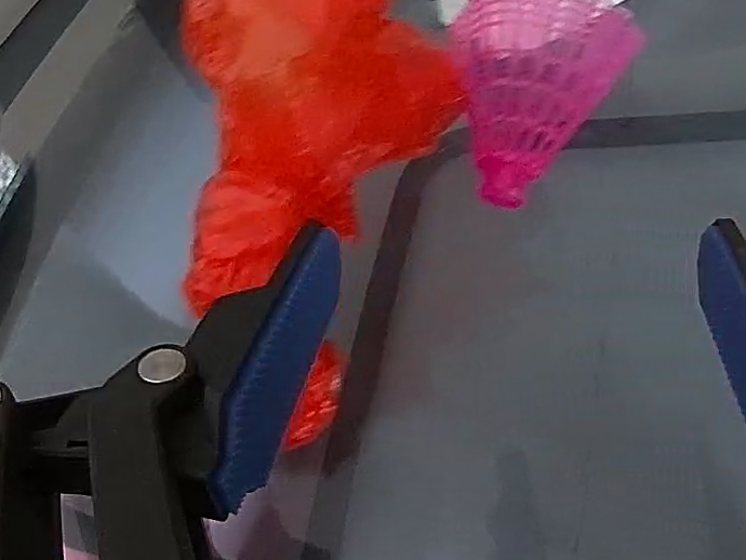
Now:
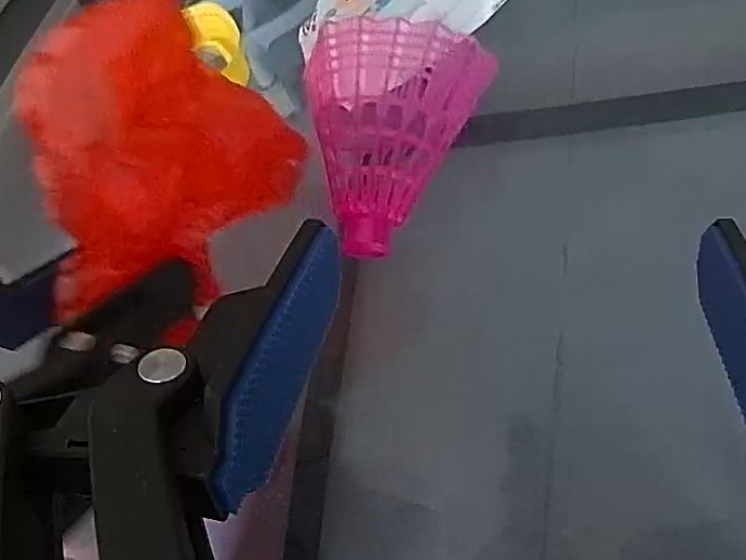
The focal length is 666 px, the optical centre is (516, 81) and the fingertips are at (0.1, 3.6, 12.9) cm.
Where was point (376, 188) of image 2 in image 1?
[522, 139]
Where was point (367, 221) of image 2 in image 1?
[507, 169]
